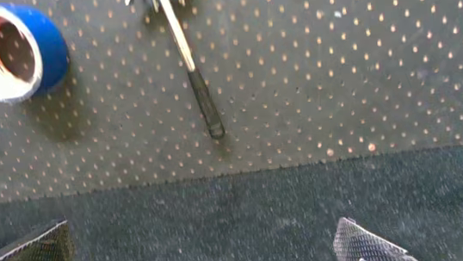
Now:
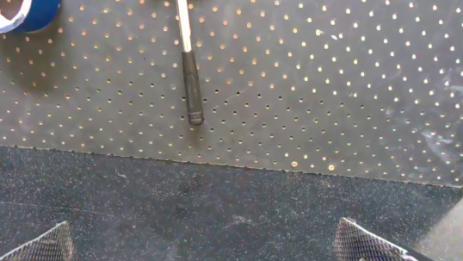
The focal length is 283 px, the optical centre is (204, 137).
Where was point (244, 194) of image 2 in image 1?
[284, 195]
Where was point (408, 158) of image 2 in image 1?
[458, 117]
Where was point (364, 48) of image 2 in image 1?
[373, 16]
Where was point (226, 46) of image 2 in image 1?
[229, 53]
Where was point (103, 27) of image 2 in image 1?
[111, 68]
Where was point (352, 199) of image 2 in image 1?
[403, 176]
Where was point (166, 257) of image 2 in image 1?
out of view
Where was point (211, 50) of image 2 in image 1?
[215, 62]
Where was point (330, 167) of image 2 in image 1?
[371, 147]
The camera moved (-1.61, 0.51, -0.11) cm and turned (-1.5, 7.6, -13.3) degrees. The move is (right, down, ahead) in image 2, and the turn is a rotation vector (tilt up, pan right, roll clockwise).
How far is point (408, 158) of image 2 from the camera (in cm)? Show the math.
In image 1: (458, 117)
Lens distortion: small
With the camera's turn undone = (458, 117) rotated by (1.5, -7.6, 13.3) degrees = (396, 161)
Disparity in x = 396 - 408 = -12 px
Pixels from centre = 396 - 204 = 192 px
Depth = (focal length * move right - pixels from centre * move ahead) / disparity = (283 * (-1.61) - 192 * (-0.11)) / (-12) = (-455.63 - (-21.12)) / (-12) = -434.51 / (-12) = 36.2 cm
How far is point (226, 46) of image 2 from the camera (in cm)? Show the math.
In image 1: (229, 53)
Lens distortion: small
With the camera's turn undone = (229, 53) rotated by (1.5, -7.6, 13.3) degrees = (211, 49)
Disparity in x = 211 - 226 = -15 px
Pixels from centre = 211 - 204 = 7 px
Depth = (focal length * move right - pixels from centre * move ahead) / disparity = (283 * (-1.61) - 7 * (-0.11)) / (-15) = (-455.63 - (-0.77)) / (-15) = -454.86 / (-15) = 30.3 cm
